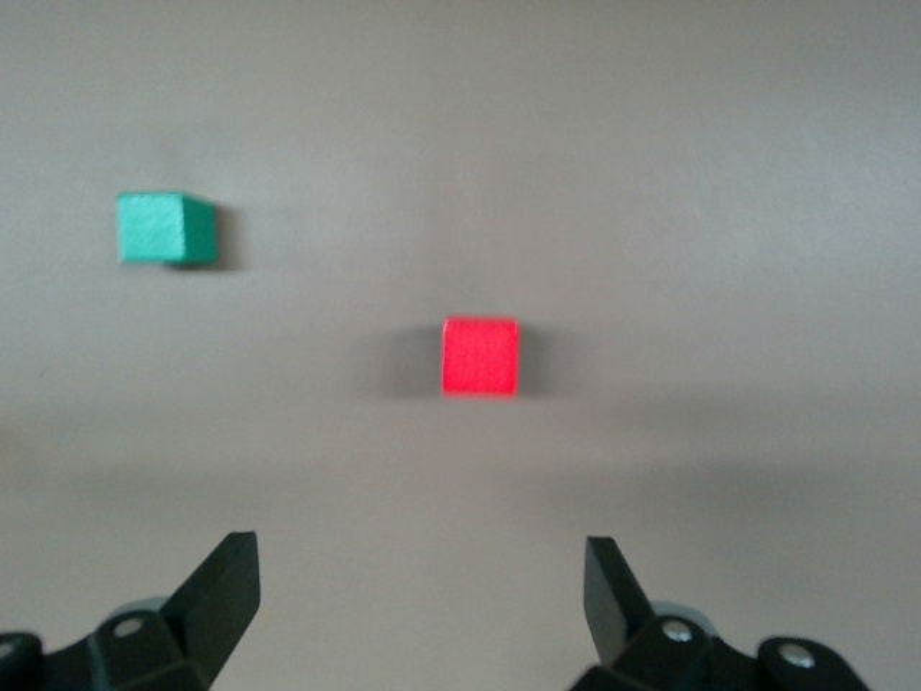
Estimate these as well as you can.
**Set the gripper width for the block seen at [478, 344]: how wide is it?**
0.053 meters

